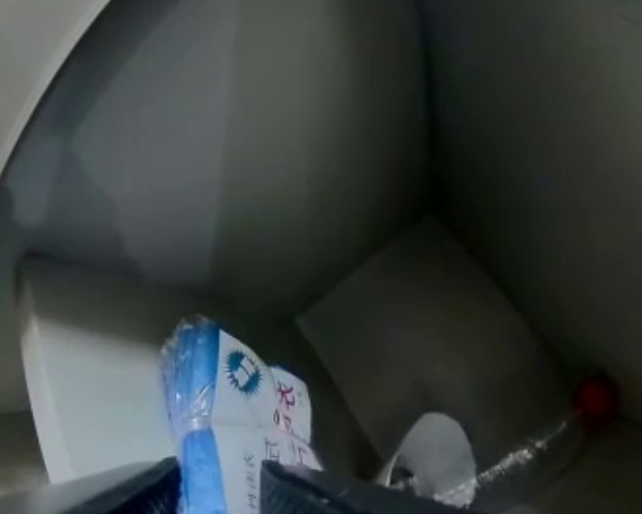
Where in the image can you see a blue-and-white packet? <231, 392>
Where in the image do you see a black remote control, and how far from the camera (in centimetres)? not in view
